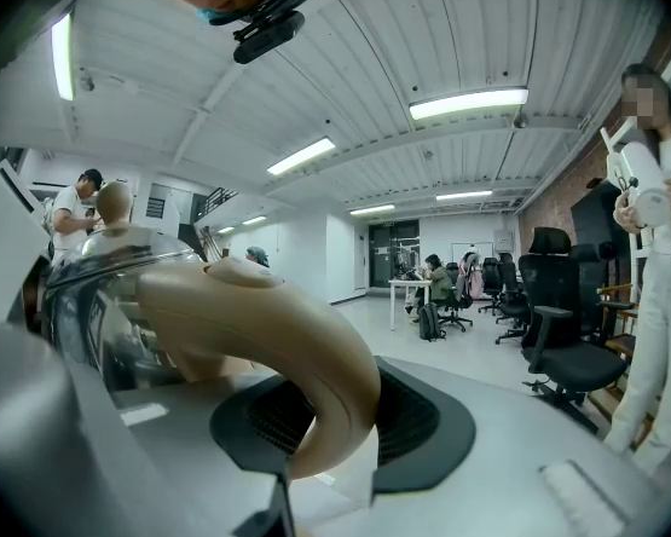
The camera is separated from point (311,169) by 121.5 inches.
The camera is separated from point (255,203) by 192.1 inches.
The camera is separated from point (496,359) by 52.4 inches.
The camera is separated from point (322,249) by 178.3 inches.
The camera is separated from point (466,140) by 81.5 inches.
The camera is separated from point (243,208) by 199.1 inches.
